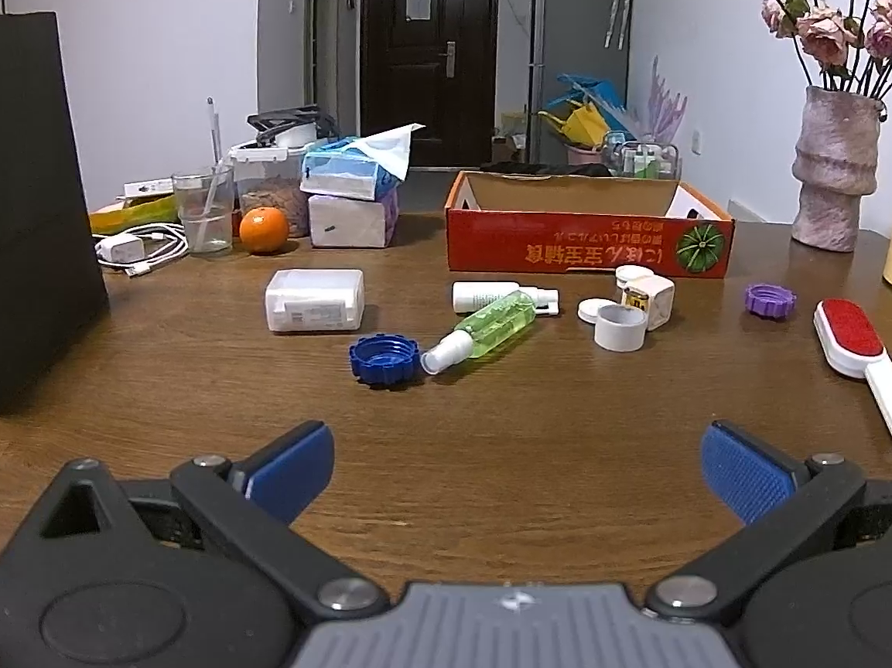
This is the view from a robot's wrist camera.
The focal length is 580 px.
Q1. For my depth test, please say which of the cardboard box near 507,223 and the green bottle is the farther object. Reply in plain English.
A1. The cardboard box, I'd say.

Q2. Between the green bottle near 511,313 and the cardboard box near 507,223, how far is it? Reply in plain English.
A2. I'd say 6.4 inches.

Q3. I want to know how far the orange near 266,230 is from the blue cap near 382,359. Reply in plain English.
A3. Just about 13.8 inches.

